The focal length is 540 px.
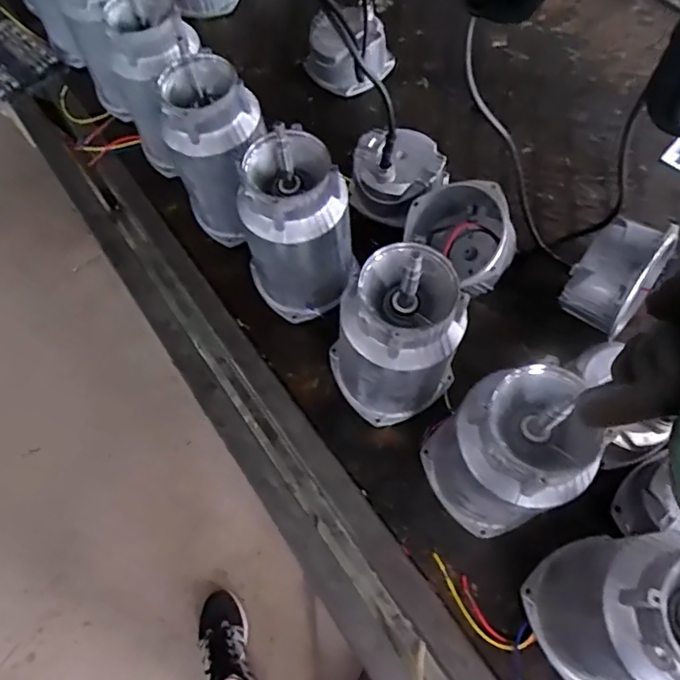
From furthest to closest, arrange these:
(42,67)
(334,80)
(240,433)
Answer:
(42,67)
(334,80)
(240,433)

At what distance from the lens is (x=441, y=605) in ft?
1.81

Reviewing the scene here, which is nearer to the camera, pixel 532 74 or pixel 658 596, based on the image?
pixel 658 596

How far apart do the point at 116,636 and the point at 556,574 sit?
1214 mm

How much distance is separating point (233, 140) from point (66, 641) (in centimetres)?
131.1

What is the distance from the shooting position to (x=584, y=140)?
0.82 meters

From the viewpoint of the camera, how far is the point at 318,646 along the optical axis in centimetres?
124.9

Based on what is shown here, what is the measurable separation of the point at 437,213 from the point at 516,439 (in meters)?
0.37

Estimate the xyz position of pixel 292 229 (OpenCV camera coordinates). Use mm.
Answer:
(-50, -114, 556)

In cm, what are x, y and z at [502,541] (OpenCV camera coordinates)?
(17.8, 22.0, 58.8)

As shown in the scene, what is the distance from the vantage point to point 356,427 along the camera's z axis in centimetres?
64.1

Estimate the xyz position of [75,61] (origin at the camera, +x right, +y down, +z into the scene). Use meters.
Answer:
(-0.463, -0.488, 0.944)

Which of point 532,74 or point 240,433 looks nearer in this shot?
point 240,433

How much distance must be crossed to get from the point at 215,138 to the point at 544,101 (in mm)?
551

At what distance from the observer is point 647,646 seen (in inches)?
14.74

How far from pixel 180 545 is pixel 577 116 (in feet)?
4.26

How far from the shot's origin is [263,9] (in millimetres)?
1025

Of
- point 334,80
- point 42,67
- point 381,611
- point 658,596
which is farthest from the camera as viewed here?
point 42,67

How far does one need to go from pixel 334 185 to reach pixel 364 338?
0.17 metres

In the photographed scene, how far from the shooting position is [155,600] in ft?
4.42

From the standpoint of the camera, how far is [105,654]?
1309 millimetres

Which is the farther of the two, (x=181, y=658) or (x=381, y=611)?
(x=181, y=658)

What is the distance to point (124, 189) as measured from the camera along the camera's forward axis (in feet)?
2.83
